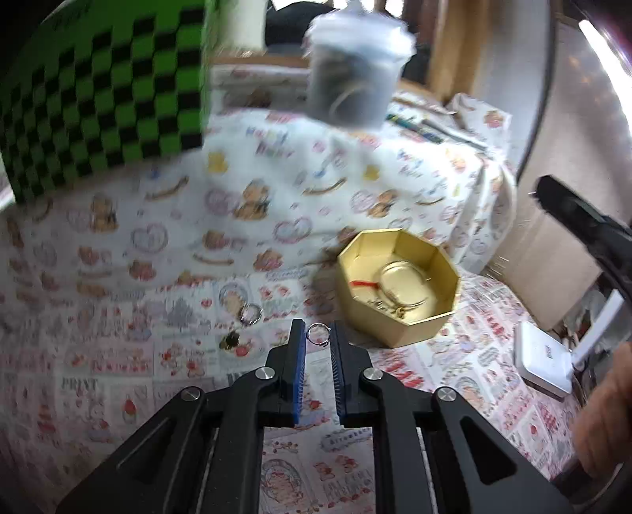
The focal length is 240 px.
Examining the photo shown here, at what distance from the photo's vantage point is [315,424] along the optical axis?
0.15 metres

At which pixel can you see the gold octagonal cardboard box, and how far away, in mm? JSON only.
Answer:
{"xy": [399, 285], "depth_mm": 254}

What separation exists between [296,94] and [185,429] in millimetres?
294

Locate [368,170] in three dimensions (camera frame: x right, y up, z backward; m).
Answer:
(0.049, 0.084, -0.202)

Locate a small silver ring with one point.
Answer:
[318,334]

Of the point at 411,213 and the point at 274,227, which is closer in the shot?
the point at 274,227

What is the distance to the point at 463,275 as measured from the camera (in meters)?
0.32

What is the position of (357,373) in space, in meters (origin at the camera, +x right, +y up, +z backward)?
(0.015, -0.039, -0.080)

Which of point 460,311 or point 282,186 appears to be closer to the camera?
point 282,186

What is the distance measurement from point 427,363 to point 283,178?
206 mm

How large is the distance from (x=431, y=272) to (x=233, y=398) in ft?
0.85

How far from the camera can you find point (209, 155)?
0.15 meters

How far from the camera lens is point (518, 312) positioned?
0.886 feet

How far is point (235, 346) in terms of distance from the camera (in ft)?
0.62

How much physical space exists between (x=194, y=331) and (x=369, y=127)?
0.787ft

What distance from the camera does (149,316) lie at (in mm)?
188

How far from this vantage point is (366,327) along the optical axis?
208 millimetres

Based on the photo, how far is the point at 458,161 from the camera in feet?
0.73
